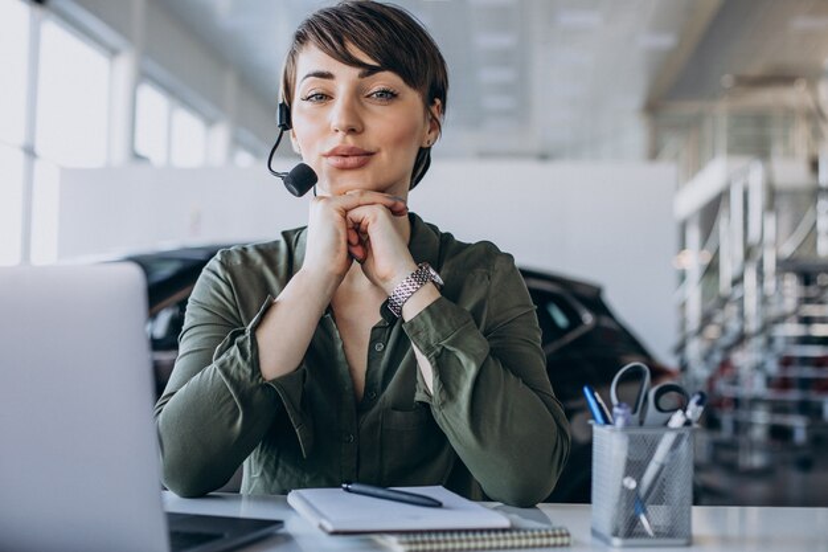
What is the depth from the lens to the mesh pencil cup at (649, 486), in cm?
90.6
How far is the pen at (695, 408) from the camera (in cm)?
90.2
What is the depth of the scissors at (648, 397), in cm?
93.6
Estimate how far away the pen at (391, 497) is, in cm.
98.1
